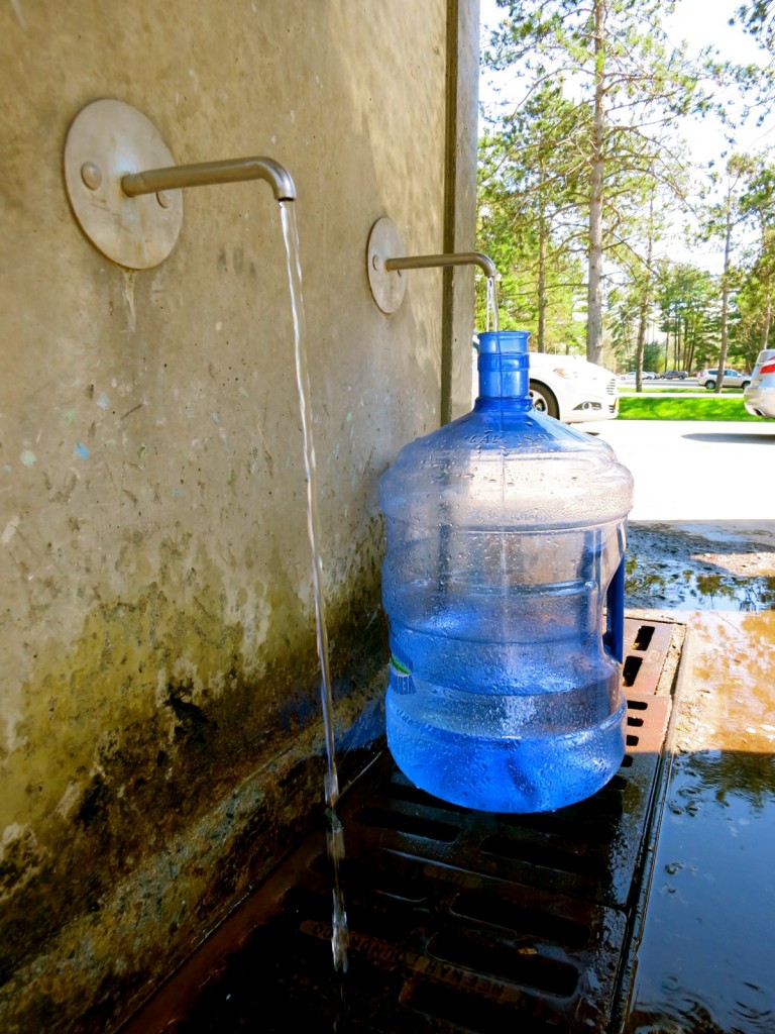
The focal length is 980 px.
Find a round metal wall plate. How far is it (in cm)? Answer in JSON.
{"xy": [101, 190], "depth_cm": 69.3}
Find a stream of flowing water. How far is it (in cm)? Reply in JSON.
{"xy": [316, 578], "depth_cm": 78.5}
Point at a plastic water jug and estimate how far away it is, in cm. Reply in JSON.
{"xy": [508, 600], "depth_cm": 111.1}
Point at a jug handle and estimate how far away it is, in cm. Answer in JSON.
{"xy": [615, 615], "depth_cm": 106.1}
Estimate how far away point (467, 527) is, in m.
1.131
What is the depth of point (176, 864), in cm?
78.8
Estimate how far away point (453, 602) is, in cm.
111.8
